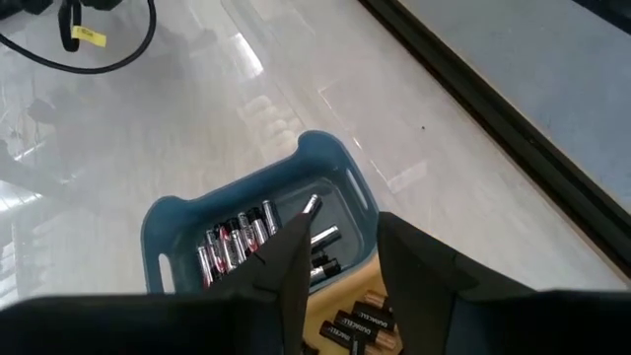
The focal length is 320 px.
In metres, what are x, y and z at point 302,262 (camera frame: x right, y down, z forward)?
(-0.003, 0.022, 0.083)

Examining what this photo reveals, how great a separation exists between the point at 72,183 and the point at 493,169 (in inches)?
15.89

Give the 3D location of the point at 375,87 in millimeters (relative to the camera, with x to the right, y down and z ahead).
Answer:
(60, -87, 312)

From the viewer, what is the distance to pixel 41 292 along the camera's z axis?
0.927 ft

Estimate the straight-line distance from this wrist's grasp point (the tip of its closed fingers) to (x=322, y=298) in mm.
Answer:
119

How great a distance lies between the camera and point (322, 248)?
247 mm

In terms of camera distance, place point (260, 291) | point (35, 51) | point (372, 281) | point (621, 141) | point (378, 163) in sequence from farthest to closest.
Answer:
point (621, 141), point (35, 51), point (378, 163), point (372, 281), point (260, 291)

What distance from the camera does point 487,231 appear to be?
23.8cm

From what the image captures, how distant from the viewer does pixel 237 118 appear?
327mm

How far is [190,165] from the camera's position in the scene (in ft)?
1.026

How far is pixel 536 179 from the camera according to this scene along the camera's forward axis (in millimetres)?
246

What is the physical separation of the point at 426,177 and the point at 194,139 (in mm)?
226

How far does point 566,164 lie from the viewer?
235 mm

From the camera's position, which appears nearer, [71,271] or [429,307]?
[429,307]

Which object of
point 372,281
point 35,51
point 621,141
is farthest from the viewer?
point 621,141

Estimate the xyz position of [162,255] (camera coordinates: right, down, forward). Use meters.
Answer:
(-0.109, 0.057, 0.229)

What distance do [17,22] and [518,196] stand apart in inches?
27.78

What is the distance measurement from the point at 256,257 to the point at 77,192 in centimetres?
33.9

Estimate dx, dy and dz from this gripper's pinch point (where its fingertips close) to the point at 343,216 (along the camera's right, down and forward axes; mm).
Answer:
(13, 13, 147)

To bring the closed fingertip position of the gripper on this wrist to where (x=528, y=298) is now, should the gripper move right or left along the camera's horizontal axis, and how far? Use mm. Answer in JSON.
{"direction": "right", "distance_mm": 17}

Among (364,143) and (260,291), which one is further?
(364,143)

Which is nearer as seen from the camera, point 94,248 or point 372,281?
point 372,281

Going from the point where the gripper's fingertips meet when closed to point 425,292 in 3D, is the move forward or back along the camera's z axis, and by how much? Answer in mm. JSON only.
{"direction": "back", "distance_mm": 40}

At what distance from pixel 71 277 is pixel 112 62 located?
0.879 ft

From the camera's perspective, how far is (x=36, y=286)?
286 millimetres

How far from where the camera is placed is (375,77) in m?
0.317

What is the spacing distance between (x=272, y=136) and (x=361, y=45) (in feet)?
0.453
